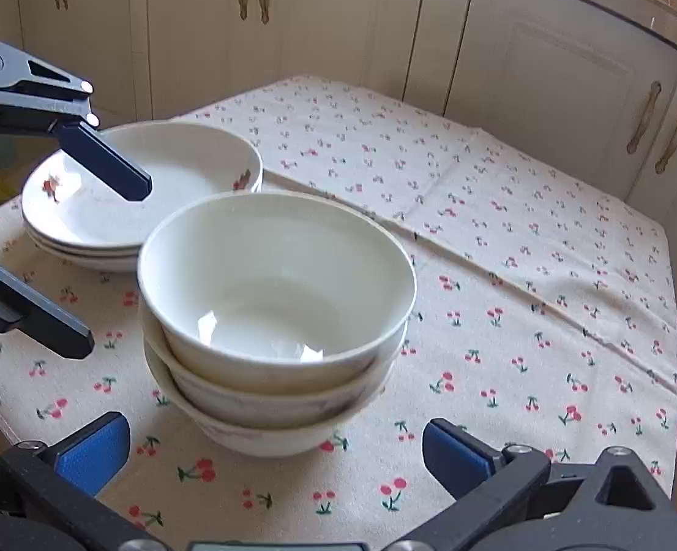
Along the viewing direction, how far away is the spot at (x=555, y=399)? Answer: 10.1 in.
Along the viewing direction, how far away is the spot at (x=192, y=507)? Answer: 6.9 in.
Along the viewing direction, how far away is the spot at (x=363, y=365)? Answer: 5.9 in.
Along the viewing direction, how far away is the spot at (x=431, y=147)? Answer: 19.7 in.
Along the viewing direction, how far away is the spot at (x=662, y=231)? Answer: 18.6 in.
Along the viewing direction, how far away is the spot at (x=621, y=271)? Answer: 14.9 in.
